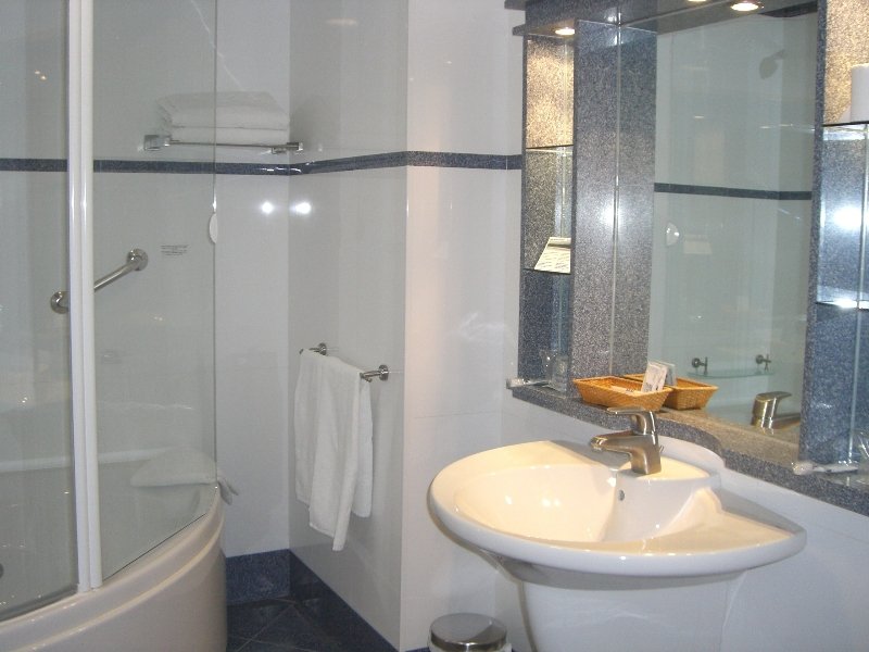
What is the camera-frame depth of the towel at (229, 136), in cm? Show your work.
Edges: (169, 134), (289, 137)
Physical size across the line of sight ≈ 38.7 cm
Size in the image = sqrt((289 - 169)^2 + (137 - 134)^2) = 120 px
Focal length ≈ 950 px
Depth = focal length * physical size / size in the image = 950 * 38.7 / 120 = 306.4 cm
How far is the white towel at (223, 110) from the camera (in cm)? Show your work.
Edges: (159, 108), (286, 111)
Physical size across the line of sight ≈ 40.6 cm
Size in the image = sqrt((286 - 159)^2 + (111 - 108)^2) = 127 px
Depth = focal length * physical size / size in the image = 950 * 40.6 / 127 = 303.7 cm
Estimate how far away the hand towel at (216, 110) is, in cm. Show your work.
Edges: (159, 109), (286, 112)
Physical size across the line of sight ≈ 40.6 cm
Size in the image = sqrt((286 - 159)^2 + (112 - 109)^2) = 127 px
Depth = focal length * physical size / size in the image = 950 * 40.6 / 127 = 303.7 cm
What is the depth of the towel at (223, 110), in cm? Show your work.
Edges: (160, 110), (285, 110)
Physical size across the line of sight ≈ 40.0 cm
Size in the image = 285 - 160 = 125 px
Depth = focal length * physical size / size in the image = 950 * 40.0 / 125 = 304.0 cm
